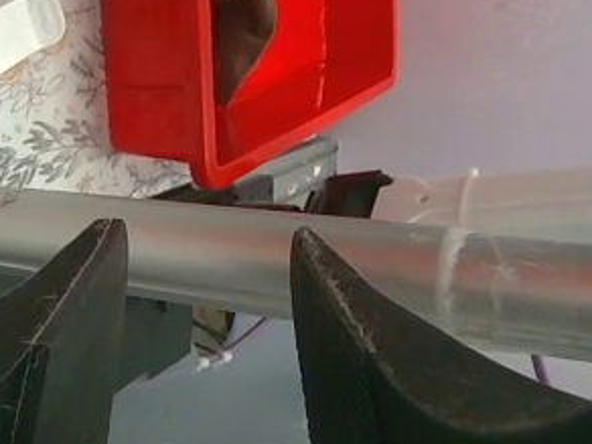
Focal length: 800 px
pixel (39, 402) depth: 3.2 inches
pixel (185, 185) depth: 23.3 inches
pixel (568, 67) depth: 31.2 inches
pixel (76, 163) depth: 18.1 inches
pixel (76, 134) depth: 18.0 inches
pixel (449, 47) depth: 32.5 inches
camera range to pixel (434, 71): 33.0 inches
